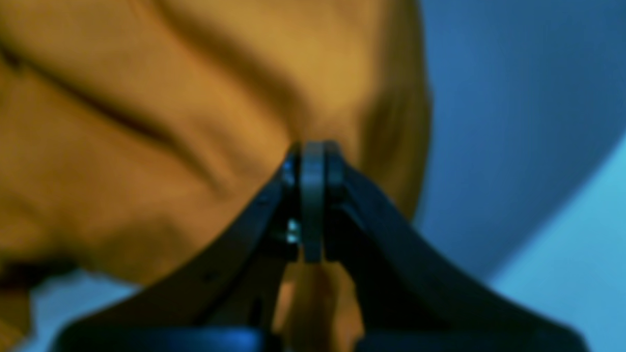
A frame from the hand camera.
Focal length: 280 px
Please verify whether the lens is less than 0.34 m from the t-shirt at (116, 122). yes
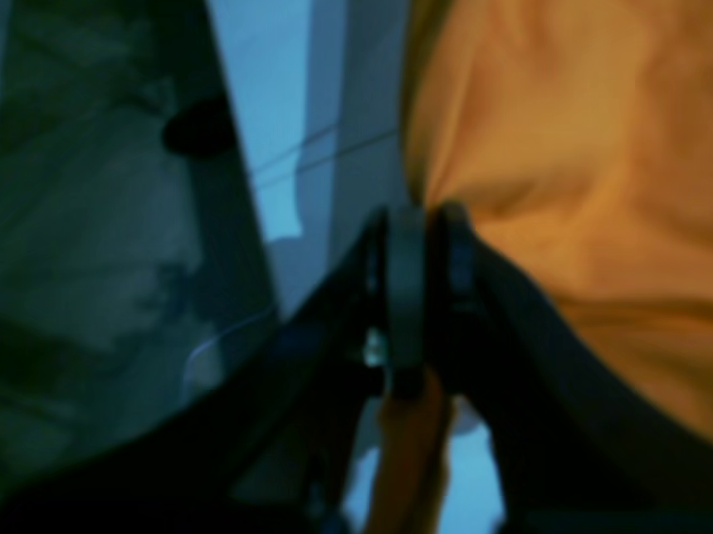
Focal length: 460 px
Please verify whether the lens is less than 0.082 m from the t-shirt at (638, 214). no
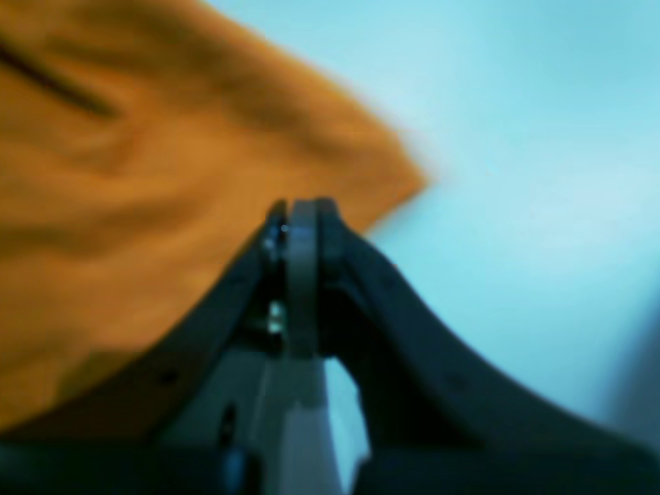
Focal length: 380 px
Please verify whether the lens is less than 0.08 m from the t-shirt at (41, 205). no
